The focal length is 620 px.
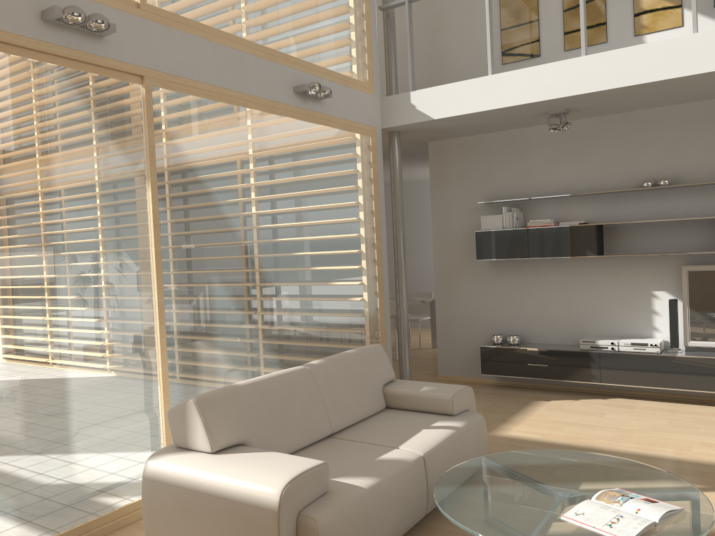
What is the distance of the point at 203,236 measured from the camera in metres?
4.13

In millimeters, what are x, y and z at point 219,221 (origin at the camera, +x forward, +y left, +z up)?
(4255, 948, 319)

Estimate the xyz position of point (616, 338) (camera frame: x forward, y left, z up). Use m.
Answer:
(5.90, -2.47, -0.68)

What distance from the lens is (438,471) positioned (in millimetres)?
3437

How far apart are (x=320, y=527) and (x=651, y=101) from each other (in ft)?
15.4

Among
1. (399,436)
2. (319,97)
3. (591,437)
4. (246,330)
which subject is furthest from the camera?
(319,97)

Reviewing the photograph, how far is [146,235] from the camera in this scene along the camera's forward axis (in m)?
3.79

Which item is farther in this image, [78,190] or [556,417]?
[556,417]

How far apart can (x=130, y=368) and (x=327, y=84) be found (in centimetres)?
296

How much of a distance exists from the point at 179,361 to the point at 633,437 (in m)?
3.40

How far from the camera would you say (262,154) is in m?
4.63

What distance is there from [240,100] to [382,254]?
7.23ft

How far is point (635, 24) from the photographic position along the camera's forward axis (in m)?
5.77

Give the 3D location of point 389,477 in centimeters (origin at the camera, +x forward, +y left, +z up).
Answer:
(306, -16, -103)

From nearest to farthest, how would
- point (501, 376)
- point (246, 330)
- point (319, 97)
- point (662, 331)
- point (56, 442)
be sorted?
point (56, 442) → point (246, 330) → point (319, 97) → point (662, 331) → point (501, 376)

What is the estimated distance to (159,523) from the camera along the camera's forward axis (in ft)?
9.77

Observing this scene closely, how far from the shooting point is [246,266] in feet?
14.6

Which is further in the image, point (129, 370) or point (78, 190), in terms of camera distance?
point (129, 370)

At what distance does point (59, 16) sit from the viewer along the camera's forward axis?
126 inches

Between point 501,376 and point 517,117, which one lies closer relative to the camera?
point 517,117

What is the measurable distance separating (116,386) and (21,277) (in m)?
0.83

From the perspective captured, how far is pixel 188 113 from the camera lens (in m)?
4.05

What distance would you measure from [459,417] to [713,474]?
163 cm
